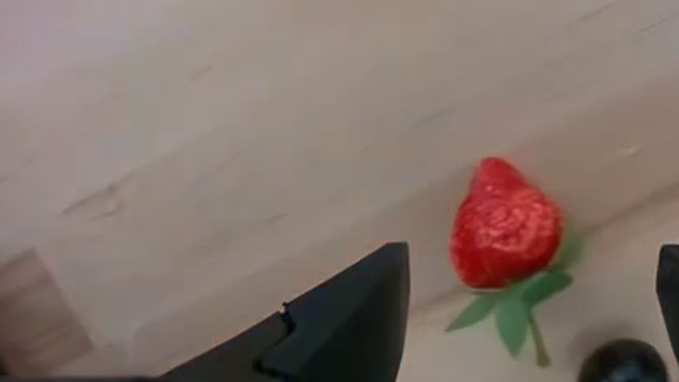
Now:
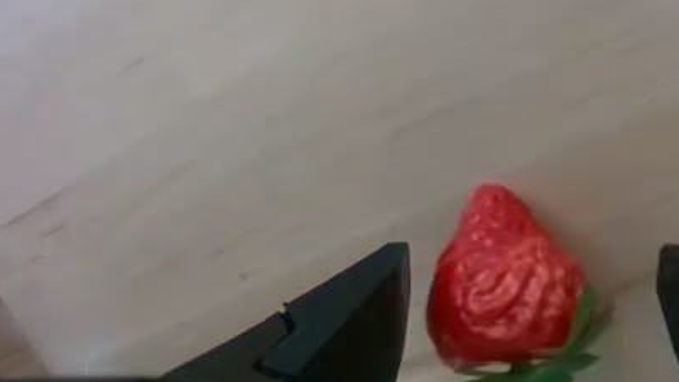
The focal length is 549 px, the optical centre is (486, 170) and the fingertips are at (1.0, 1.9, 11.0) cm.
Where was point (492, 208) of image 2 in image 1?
[497, 171]
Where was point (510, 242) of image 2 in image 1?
[514, 190]
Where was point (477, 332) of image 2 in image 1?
[495, 248]
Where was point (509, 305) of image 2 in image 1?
[518, 228]
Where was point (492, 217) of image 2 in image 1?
[498, 176]
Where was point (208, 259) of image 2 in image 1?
[255, 231]
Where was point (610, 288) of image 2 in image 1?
[580, 228]
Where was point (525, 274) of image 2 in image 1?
[527, 209]
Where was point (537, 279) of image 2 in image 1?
[536, 212]
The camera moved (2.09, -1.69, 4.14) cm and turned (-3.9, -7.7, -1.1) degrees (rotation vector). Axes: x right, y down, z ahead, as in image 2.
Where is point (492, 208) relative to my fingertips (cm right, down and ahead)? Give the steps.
Match in image 1: (497, 171)
Lens distortion: small
Without the rotation = (497, 171) rotated by (3.9, 7.7, 1.1) degrees = (572, 134)
Shift in x = 572 - 492 = 80 px
Pixels from centre = 572 - 486 = 86 px
Depth = (focal length × move right - pixels from centre × move ahead) / shift = (549 × 2.09 - 86 × 4.14) / 80 = (1147.41 - 356.04) / 80 = 791.37 / 80 = 9.9 cm
Right of the camera = (x - centre x) × depth / focal length = (492 - 486) × 9.9 / 549 = 0.1 cm
Down from the camera = (y - centre y) × depth / focal length = (208 - 170) × 9.9 / 549 = 0.7 cm
Offset = (right, down, depth) - fingertips = (0.1, 0.7, 9.9) - (1.0, 1.9, 11.0) = (-0.9, -1.2, -1.1) cm
Between the fingers? maybe
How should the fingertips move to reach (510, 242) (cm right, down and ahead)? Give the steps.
Match in image 1: (514, 190)
Lens distortion: small
Without the rotation = (514, 190) rotated by (3.9, 7.7, 1.1) degrees = (589, 154)
Shift in y = 154 - 242 = -88 px
Pixels from centre = 154 - 170 = -16 px
Depth = (focal length × move down - pixels from centre × move ahead) / shift = (549 × (-1.69) - (-16) × 4.14) / (-88) = (-927.81 - (-66.24)) / (-88) = -861.57 / (-88) = 9.8 cm
Right of the camera = (x - centre x) × depth / focal length = (510 - 486) × 9.8 / 549 = 0.4 cm
Down from the camera = (y - centre y) × depth / focal length = (242 - 170) × 9.8 / 549 = 1.3 cm
Offset = (right, down, depth) - fingertips = (0.4, 1.3, 9.8) - (1.0, 1.9, 11.0) = (-0.6, -0.6, -1.2) cm
Between the fingers? yes
